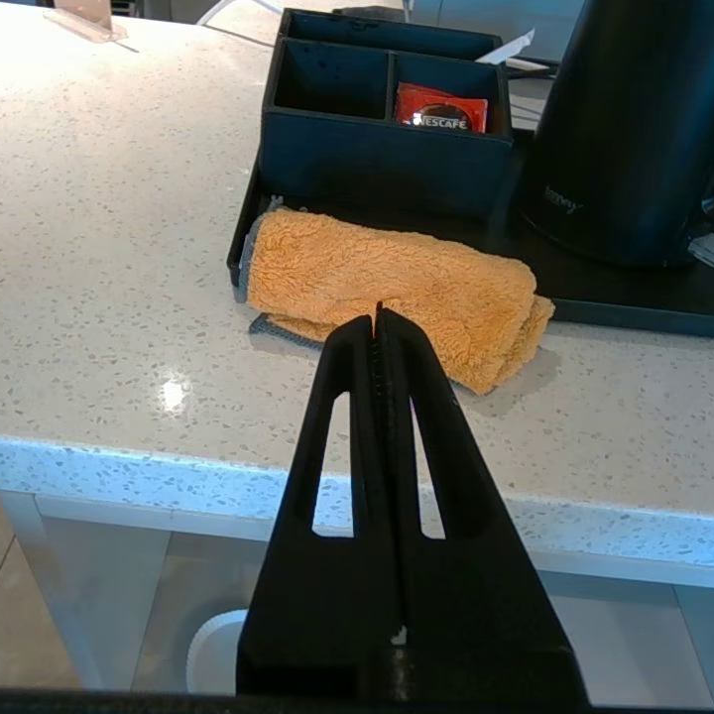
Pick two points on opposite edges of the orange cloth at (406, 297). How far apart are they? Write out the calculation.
True size: about 15.2 cm
Edges: (253, 248), (539, 340)
Apparent size = sqrt((539 - 253)^2 + (340 - 248)^2) = 300 px
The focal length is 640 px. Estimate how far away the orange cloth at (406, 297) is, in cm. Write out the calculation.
Distance = focal length * true size / apparent size = 640 * 15.2 / 300 = 32.4 cm
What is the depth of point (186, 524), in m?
0.307
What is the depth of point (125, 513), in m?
0.304
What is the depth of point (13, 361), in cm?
31.1
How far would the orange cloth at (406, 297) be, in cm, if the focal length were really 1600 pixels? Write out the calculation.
Distance = focal length * true size / apparent size = 1600 * 15.2 / 300 = 81.1 cm
